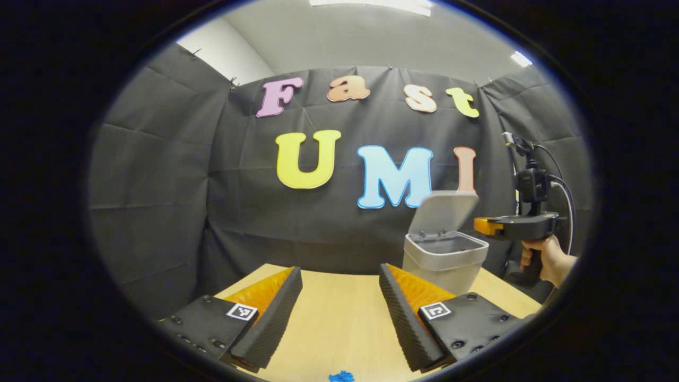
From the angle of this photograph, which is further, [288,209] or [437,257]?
[288,209]

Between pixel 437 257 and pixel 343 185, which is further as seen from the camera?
pixel 343 185

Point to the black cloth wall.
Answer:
(159, 201)

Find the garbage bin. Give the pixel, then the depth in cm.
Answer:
[444,261], 32.9 cm

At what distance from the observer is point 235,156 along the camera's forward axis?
831 millimetres

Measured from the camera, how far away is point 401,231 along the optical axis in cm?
71.7

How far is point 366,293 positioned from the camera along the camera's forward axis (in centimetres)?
61.3

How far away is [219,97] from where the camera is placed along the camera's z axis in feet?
2.540

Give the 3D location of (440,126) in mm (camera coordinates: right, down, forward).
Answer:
(532, -415, 699)

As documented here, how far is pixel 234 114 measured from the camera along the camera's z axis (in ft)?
2.735

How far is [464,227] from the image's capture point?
0.673 meters

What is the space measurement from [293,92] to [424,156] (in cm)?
83.4

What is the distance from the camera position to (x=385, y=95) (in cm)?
75.3

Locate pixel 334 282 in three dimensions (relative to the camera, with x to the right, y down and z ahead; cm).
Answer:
(-1.7, 46.6, 71.4)

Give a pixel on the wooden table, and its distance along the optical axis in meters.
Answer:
(339, 324), 0.407 meters

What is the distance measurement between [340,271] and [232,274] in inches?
28.43

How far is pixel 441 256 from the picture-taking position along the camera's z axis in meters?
0.332

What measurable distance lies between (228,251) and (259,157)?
67.6 cm

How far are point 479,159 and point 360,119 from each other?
2.286 ft
